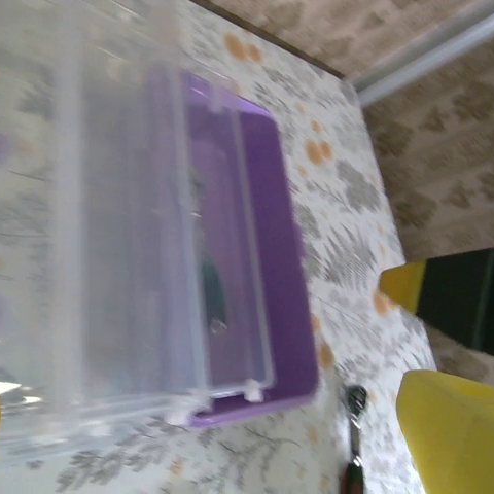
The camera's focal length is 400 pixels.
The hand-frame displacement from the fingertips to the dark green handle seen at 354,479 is 0.174 metres right, 0.337 metres down and 0.206 metres forward.
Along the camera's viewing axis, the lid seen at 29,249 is 0.276 metres out.
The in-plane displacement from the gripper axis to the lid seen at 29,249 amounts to 0.113 metres left and 0.050 metres down.
